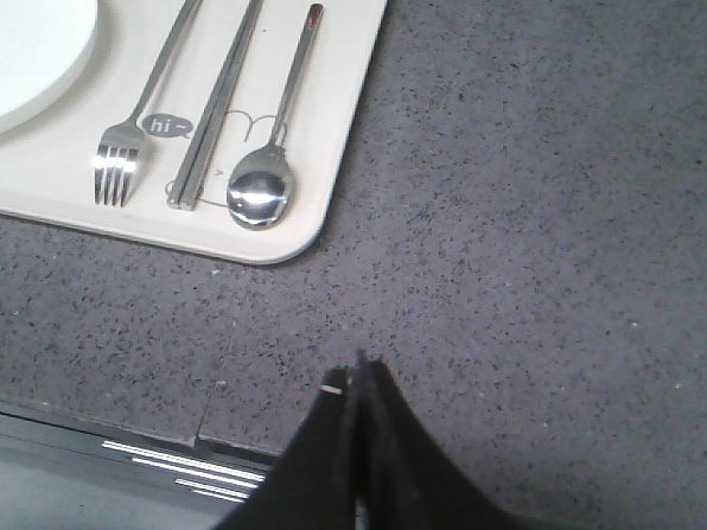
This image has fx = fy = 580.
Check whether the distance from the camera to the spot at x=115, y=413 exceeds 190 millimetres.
yes
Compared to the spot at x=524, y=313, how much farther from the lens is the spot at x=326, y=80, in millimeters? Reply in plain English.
Something like 74 millimetres.
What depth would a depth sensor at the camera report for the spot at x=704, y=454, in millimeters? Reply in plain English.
Around 273 millimetres.
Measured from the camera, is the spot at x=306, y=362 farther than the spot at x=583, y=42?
no
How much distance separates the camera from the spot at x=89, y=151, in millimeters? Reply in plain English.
351 millimetres from the camera.
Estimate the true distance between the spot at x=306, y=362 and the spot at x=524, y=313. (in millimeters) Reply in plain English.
Approximately 115 millimetres.
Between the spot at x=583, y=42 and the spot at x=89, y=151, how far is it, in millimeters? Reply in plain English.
My estimate is 328 millimetres.
